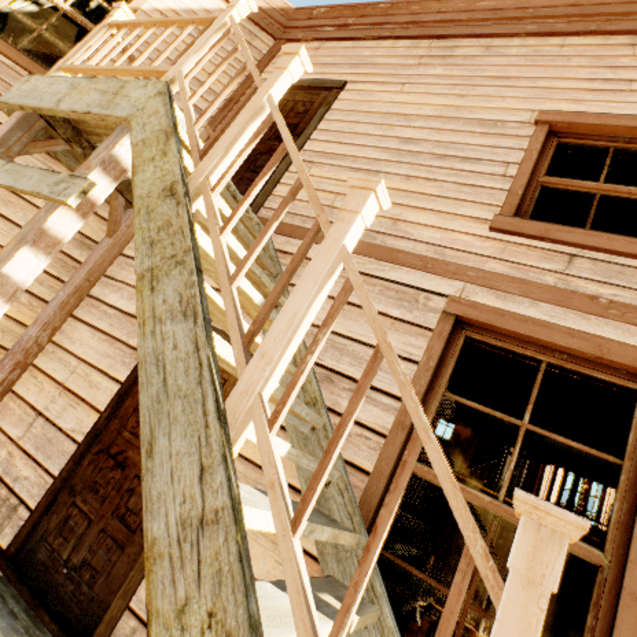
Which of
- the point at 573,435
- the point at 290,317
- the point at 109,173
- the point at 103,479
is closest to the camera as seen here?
the point at 290,317

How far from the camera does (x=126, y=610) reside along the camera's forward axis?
303 centimetres

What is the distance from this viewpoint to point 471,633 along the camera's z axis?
5094 mm

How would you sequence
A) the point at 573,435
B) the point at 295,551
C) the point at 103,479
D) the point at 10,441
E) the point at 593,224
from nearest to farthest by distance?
the point at 295,551
the point at 573,435
the point at 103,479
the point at 10,441
the point at 593,224

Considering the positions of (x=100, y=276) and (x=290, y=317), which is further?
(x=100, y=276)

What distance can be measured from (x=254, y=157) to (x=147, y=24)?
1.56 meters

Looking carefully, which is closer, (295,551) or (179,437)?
(295,551)

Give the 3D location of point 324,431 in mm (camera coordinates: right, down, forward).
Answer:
(48, 708, 2898)

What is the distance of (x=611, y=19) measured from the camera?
3.80 m

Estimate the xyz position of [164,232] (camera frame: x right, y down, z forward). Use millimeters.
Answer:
(-715, -410, 2062)

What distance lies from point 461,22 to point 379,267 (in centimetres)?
328

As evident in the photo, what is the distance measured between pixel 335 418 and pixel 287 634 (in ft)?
5.57

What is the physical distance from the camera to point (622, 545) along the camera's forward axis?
2.27 m

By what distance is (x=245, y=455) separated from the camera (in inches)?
127

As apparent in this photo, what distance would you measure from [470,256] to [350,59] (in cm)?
334

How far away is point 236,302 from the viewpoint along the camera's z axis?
1.85 metres

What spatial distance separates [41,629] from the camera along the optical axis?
3125 mm

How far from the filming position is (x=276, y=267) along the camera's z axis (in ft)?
12.1

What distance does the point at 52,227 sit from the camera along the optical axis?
274 centimetres

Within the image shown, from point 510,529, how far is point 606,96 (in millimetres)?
11621

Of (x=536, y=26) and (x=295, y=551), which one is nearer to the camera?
(x=295, y=551)

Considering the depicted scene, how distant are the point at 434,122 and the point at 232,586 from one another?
410 cm

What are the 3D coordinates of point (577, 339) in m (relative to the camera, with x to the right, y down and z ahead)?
(1.63, 0.12, 2.70)
